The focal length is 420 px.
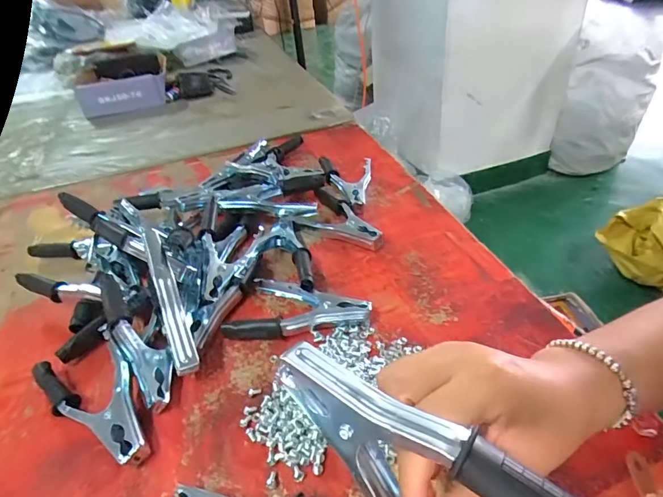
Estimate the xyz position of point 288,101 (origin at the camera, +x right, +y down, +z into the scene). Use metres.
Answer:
(-0.095, -0.326, 0.938)

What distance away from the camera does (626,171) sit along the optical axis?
82.43 inches

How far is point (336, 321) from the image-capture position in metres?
0.427

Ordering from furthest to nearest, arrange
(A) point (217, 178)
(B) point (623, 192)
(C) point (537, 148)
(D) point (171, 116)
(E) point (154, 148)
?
(C) point (537, 148) > (B) point (623, 192) > (D) point (171, 116) > (E) point (154, 148) > (A) point (217, 178)

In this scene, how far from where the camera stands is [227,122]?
0.925 meters

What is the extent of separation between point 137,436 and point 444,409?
10.34 inches

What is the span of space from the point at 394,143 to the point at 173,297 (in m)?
1.302

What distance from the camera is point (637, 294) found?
1.576 meters

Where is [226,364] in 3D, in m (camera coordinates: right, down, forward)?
(-0.102, 0.113, 0.410)

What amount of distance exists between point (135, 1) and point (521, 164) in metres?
2.164

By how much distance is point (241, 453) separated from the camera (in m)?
0.342

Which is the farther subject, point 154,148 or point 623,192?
point 623,192

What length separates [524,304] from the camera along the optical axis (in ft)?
1.423

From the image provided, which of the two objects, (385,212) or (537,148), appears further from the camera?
(537,148)

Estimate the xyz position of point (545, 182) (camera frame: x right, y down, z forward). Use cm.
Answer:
(109.5, -33.9, 217.0)

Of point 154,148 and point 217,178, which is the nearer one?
point 217,178

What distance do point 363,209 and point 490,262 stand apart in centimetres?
18.8

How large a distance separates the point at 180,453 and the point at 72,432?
0.104 m

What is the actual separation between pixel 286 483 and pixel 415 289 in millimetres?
232

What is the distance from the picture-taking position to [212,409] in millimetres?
375

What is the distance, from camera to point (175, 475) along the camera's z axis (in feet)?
1.090

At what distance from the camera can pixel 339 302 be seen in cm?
43.2

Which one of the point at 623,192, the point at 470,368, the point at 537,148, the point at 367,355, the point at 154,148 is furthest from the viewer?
the point at 537,148
